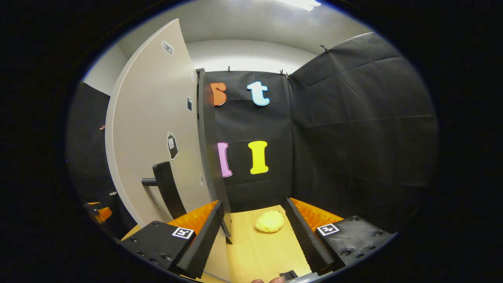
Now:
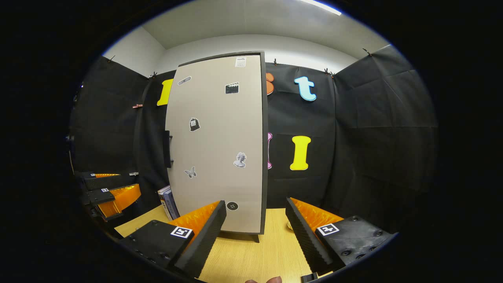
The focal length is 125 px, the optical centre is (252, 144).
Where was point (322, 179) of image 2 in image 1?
[285, 179]
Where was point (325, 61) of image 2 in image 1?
[282, 62]
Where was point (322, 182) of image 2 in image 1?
[286, 181]
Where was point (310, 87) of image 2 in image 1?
[263, 91]
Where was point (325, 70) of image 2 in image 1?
[280, 71]
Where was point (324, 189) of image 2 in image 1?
[290, 188]
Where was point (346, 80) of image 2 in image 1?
[301, 80]
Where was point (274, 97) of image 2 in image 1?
[228, 106]
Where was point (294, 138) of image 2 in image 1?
[250, 144]
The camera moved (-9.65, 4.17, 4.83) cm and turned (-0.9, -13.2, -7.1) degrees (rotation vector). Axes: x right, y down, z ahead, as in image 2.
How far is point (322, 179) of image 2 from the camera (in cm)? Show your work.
Match in image 1: (285, 179)
Lens distortion: too large to triangulate
Estimated depth ~ 82.0 cm
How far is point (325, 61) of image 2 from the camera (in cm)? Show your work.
Match in image 1: (282, 62)
Lens distortion: too large to triangulate
Estimated depth ~ 82.9 cm
